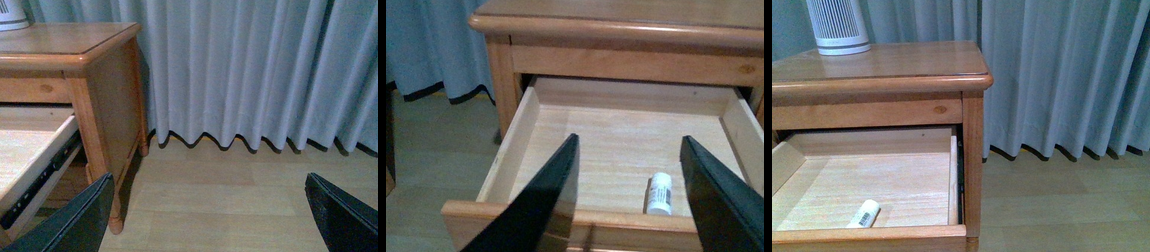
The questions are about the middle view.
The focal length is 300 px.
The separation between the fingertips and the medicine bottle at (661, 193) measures 244 millimeters.
